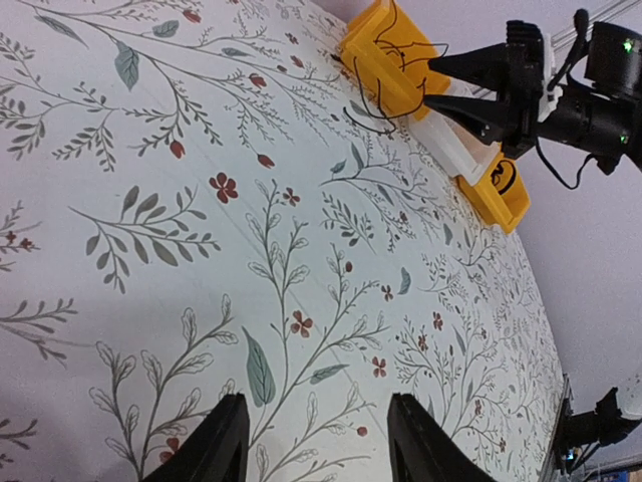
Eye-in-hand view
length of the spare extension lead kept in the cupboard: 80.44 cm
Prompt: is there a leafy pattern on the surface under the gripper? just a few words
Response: yes, there is

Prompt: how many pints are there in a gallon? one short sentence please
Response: there are 8 pints in a gallon.

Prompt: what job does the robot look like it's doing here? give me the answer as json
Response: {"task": "handling a dark cable at the bins"}

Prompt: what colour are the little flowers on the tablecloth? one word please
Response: red

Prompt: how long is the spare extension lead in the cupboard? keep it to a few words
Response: 80.44 cm

Prompt: Estimate how far from the lens the spot at 223,87 is. Report lengths in cm. Roughly is fine. Don't use digits.
Response: Twenty centimetres

